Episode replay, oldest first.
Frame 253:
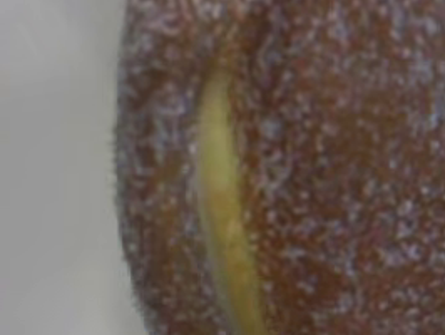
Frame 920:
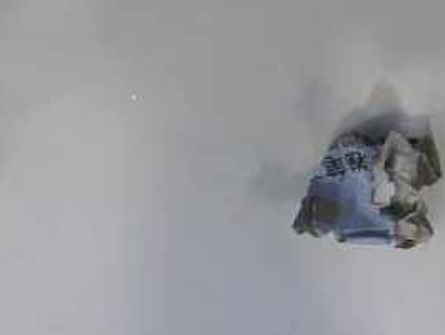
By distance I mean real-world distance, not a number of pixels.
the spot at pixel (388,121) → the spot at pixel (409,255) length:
0.04m
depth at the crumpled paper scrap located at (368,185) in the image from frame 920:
0.23m
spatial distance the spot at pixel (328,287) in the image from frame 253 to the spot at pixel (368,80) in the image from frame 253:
0.03m
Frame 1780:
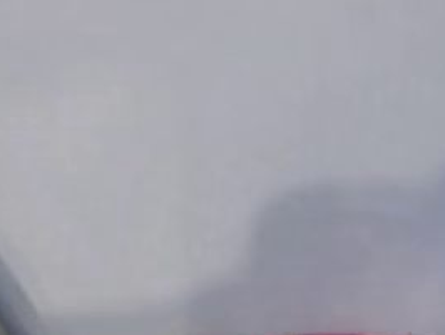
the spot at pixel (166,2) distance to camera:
0.13m
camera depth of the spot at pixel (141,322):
0.13m
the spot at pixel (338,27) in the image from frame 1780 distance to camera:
0.12m
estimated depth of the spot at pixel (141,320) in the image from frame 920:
0.26m
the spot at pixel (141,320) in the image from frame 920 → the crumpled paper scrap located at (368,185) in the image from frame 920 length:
0.08m
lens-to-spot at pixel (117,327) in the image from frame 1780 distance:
0.13m
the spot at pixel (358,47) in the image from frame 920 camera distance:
0.23m
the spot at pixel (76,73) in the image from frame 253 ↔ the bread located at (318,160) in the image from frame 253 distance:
0.07m
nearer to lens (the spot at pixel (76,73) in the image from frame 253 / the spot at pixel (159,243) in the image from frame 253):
The spot at pixel (159,243) in the image from frame 253
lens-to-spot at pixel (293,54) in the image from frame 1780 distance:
0.12m
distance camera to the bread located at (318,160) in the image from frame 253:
0.11m
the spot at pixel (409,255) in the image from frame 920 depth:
0.24m
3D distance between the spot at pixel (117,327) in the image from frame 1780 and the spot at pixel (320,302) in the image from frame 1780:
0.03m
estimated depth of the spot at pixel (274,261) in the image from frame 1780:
0.12m
